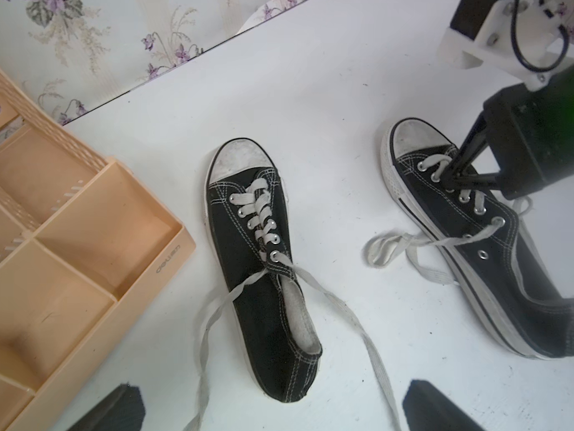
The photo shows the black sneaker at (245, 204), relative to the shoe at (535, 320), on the left.
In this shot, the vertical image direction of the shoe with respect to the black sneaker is down.
